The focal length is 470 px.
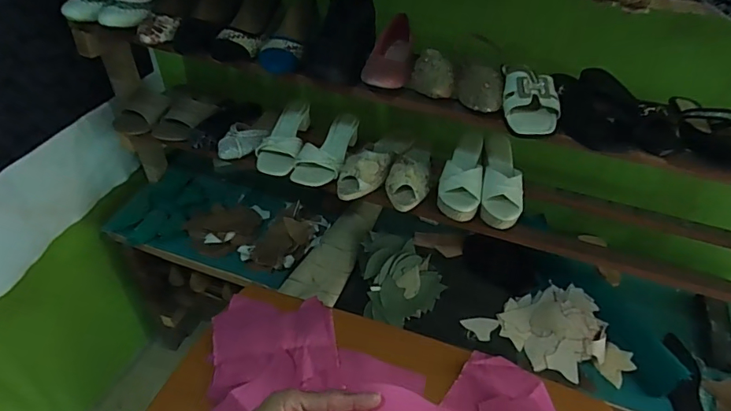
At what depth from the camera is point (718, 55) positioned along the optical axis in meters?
0.905

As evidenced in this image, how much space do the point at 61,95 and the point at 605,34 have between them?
3.820 ft

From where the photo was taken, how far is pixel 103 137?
1.165 meters

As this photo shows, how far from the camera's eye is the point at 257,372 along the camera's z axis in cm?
80.9

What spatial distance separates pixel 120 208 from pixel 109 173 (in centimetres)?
9.5

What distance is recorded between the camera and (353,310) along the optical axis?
1.023 meters

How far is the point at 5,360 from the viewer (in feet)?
3.581

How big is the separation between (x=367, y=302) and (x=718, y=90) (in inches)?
32.88

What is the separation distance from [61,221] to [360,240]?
0.716m

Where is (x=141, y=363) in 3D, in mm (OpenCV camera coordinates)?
(-722, 509, 1501)

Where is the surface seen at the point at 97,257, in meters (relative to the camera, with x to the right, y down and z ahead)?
(-0.716, 0.140, 1.244)

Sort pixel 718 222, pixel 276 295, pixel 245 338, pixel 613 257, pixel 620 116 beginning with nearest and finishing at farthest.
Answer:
pixel 620 116 → pixel 245 338 → pixel 276 295 → pixel 718 222 → pixel 613 257

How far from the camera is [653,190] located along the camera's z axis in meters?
1.111

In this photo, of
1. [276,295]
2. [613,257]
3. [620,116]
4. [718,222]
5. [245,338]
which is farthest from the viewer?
[613,257]

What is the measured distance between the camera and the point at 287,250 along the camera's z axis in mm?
1112

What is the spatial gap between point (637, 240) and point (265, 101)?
104.2cm

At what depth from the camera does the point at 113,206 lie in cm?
124.0

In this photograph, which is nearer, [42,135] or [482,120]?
[482,120]

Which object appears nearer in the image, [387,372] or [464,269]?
[387,372]

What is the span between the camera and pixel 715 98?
3.077 feet

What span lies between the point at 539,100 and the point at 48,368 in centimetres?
133.7

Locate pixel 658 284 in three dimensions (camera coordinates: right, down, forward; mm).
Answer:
(720, 194, 1144)

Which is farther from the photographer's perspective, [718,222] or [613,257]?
[613,257]
